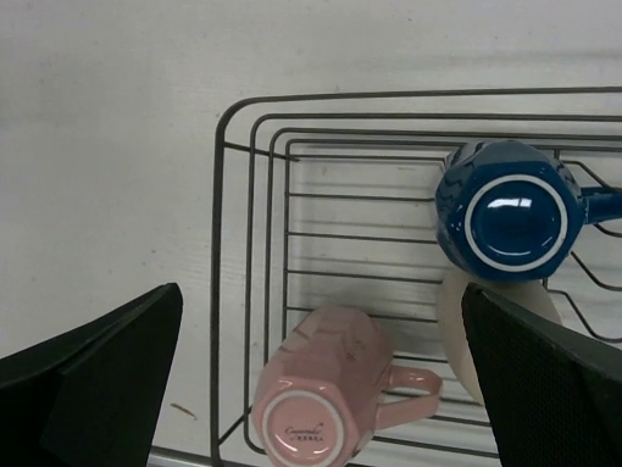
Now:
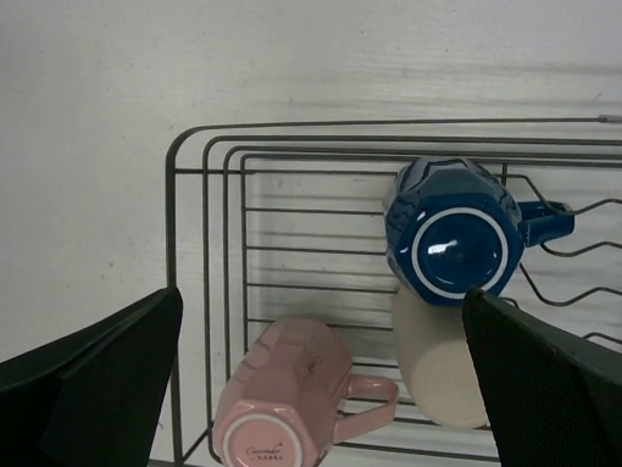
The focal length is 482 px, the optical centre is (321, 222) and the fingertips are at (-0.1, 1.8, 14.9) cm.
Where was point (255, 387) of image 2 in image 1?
[296, 365]
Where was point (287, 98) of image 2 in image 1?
[333, 85]
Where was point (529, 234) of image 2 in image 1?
[588, 211]
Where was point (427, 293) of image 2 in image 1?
[481, 266]
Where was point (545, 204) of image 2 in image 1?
[604, 185]
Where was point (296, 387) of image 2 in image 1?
[338, 366]
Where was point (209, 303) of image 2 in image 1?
[250, 291]
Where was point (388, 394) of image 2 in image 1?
[431, 388]
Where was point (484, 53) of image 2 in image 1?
[535, 39]
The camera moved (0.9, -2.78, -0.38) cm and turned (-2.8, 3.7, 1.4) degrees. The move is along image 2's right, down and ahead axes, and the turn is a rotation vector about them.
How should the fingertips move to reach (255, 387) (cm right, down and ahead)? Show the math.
In image 1: (296, 365)
Lens distortion: small
Corrected for the turn = (296, 365) rotated by (2.8, -3.7, -1.4) degrees = (268, 341)
Disparity in y = 341 - 387 = -46 px
Pixels from centre = 341 - 222 = 119 px
Depth = (focal length × move down - pixels from centre × move ahead) / disparity = (482 × (-2.78) - 119 × (-0.38)) / (-46) = (-1339.96 - (-45.22)) / (-46) = -1294.74 / (-46) = 28.1 cm
Right of the camera = (x - centre x) × depth / focal length = (255 - 321) × 28.1 / 482 = -3.8 cm
Down from the camera = (y - centre y) × depth / focal length = (387 - 222) × 28.1 / 482 = 9.6 cm
From the fingertips = (right, down, depth) - fingertips = (-3.8, 9.6, 28.1) - (-0.1, 1.8, 14.9) = (-3.7, 7.8, 13.2) cm
Between the fingers? no
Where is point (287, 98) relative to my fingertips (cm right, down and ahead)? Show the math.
In image 1: (333, 85)
Lens distortion: small
Corrected for the turn = (333, 85) rotated by (2.8, -3.7, -1.4) degrees = (298, 59)
Disparity in y = 59 - 98 = -39 px
Pixels from centre = 59 - 222 = -163 px
Depth = (focal length × move down - pixels from centre × move ahead) / disparity = (482 × (-2.78) - (-163) × (-0.38)) / (-39) = (-1339.96 - 61.94) / (-39) = -1401.9 / (-39) = 35.9 cm
Right of the camera = (x - centre x) × depth / focal length = (287 - 321) × 35.9 / 482 = -2.5 cm
Down from the camera = (y - centre y) × depth / focal length = (98 - 222) × 35.9 / 482 = -9.2 cm
From the fingertips = (right, down, depth) - fingertips = (-2.5, -9.2, 35.9) - (-0.1, 1.8, 14.9) = (-2.4, -11.0, 21.0) cm
Between the fingers? no
